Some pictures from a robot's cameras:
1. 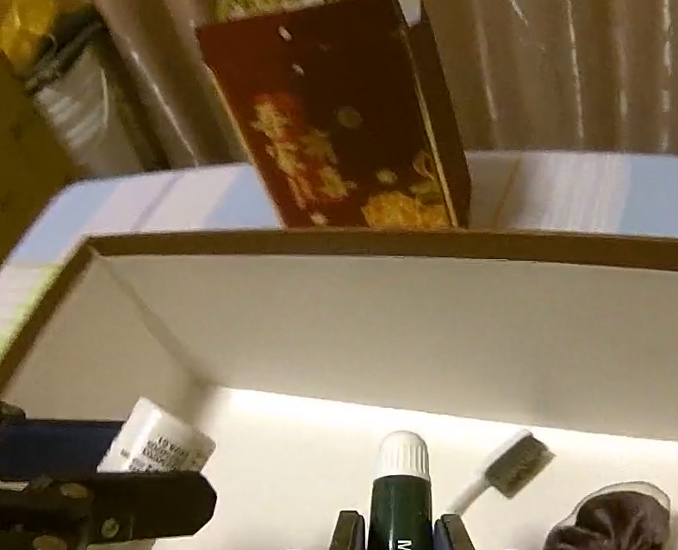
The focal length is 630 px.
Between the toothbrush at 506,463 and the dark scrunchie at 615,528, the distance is 2.5 inches.
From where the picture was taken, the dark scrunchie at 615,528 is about 7.4 inches away.
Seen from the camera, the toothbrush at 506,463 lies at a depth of 9.7 inches.
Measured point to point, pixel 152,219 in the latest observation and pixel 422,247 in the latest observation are 13.3 inches apart.
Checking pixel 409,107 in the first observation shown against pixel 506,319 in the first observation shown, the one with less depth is pixel 506,319 in the first observation shown.
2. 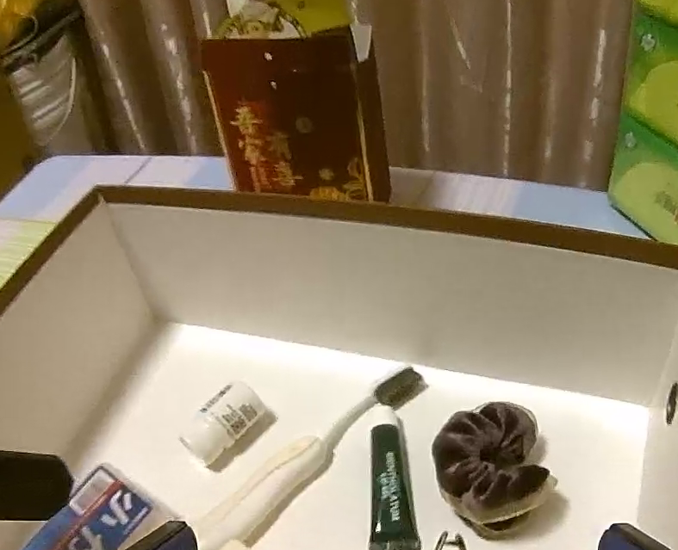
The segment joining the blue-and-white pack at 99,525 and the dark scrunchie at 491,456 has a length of 7.7 inches.
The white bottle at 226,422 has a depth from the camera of 13.1 inches.
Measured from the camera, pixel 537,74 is 49.0 inches away.
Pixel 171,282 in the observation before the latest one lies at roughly 11.0 inches from the camera.
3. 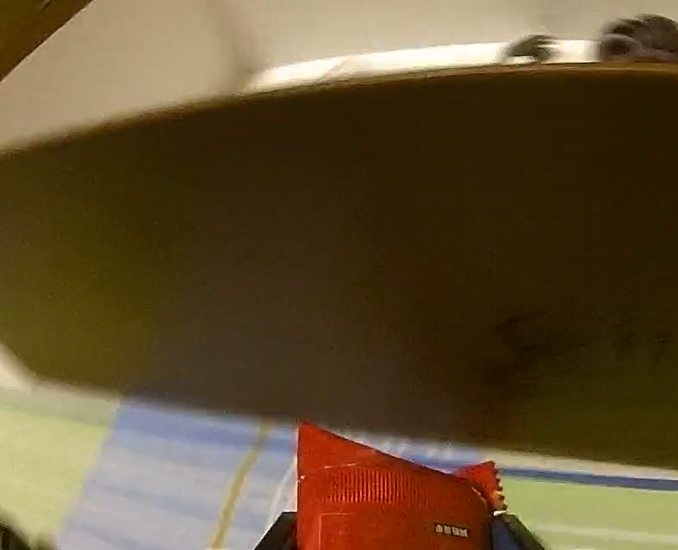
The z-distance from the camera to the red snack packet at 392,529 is 4.3 inches.
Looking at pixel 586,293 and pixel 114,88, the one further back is pixel 114,88.
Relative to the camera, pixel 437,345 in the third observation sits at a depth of 5.7 inches.
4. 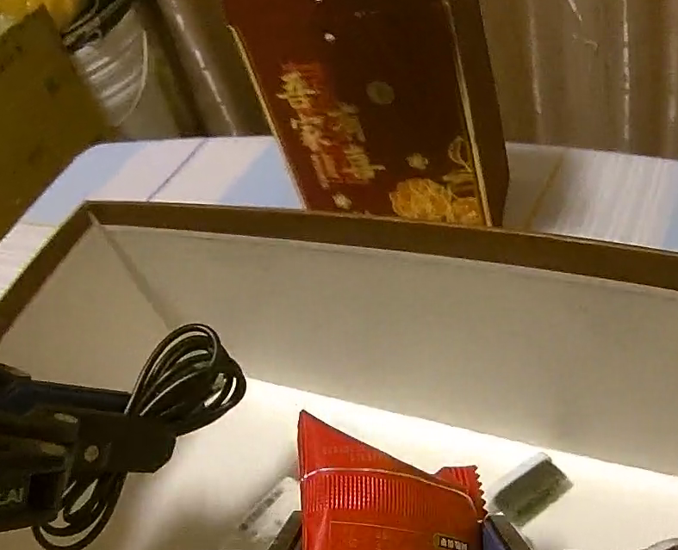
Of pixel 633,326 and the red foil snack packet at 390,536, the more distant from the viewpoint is pixel 633,326.
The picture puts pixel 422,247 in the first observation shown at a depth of 8.2 inches.
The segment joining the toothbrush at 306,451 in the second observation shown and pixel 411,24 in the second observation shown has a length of 45.1 inches.
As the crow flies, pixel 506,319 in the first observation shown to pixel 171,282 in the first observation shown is 5.8 inches.
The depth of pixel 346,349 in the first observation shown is 10.6 inches.
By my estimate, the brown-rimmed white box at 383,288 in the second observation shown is 13.2 inches from the camera.
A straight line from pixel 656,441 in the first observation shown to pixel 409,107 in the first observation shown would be 7.2 inches long.
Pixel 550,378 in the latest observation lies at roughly 7.9 inches from the camera.
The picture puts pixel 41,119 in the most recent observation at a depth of 43.4 inches.
